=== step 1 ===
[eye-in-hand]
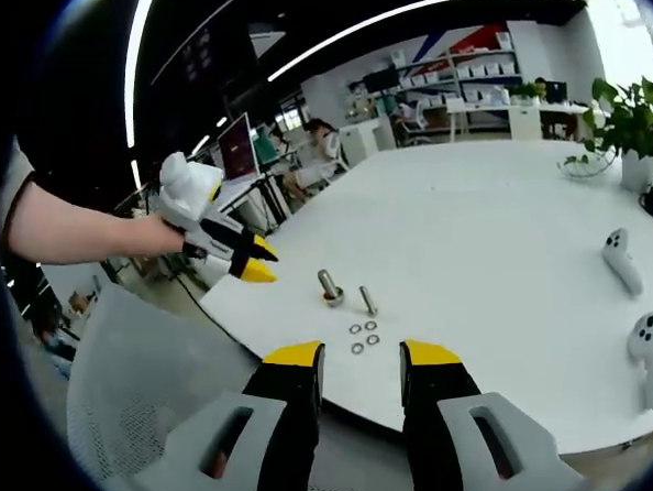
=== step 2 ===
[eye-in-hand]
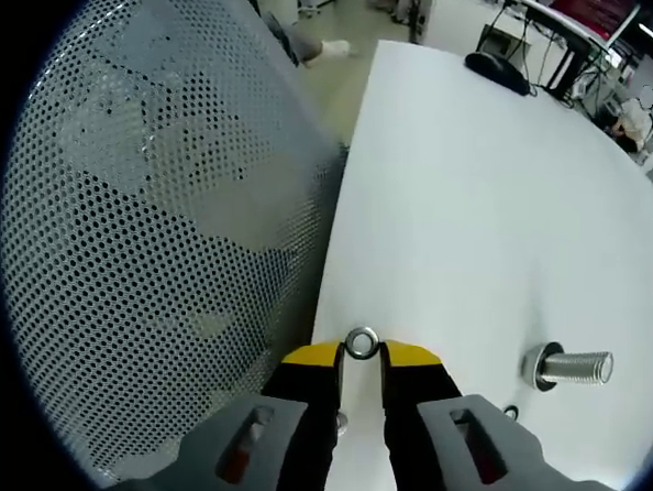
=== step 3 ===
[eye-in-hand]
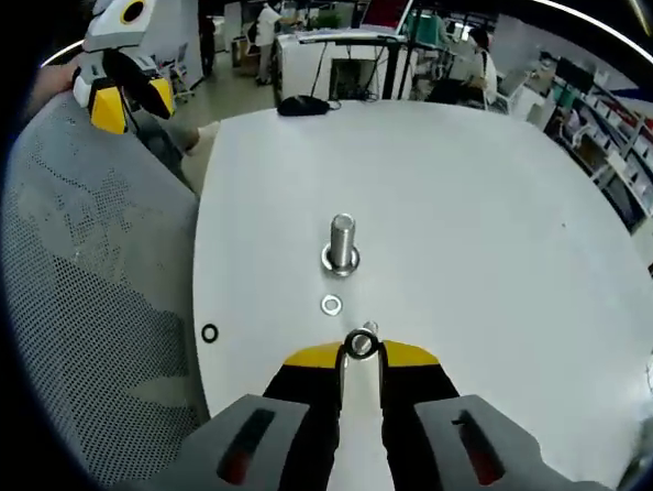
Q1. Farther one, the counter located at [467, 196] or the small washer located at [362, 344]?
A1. It would be the counter.

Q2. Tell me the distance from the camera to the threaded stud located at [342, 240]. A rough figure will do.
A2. That's 0.19 m.

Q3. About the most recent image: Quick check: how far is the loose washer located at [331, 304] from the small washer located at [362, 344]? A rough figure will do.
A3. About 0.09 m, straight-line.

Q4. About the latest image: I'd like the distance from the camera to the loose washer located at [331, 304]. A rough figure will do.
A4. About 0.21 m.

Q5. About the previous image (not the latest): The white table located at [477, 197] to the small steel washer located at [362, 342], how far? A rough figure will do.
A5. 0.13 m or so.

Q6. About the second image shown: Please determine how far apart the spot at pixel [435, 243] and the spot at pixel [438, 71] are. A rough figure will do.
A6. Just about 0.25 m.

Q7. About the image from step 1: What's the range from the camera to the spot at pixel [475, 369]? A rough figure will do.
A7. 0.20 m or so.

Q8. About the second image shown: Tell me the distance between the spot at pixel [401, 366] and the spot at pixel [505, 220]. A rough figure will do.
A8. 0.14 m

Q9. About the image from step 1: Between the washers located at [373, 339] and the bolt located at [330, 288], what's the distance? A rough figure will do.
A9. Around 0.11 m.

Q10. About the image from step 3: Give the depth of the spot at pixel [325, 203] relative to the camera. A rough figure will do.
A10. 0.28 m from the camera.

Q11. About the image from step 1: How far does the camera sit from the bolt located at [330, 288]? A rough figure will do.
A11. I'd say 0.38 m.

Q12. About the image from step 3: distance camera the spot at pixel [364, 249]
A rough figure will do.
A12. It's 0.25 m away.

